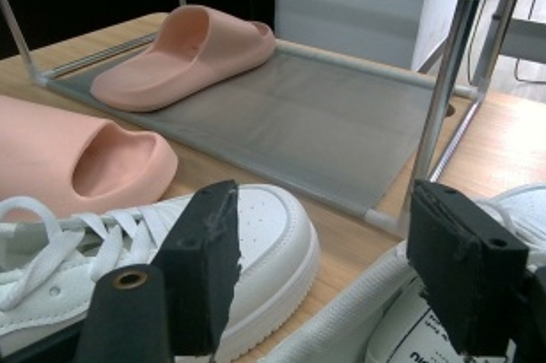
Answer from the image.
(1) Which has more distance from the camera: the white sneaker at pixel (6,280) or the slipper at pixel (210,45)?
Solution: slipper
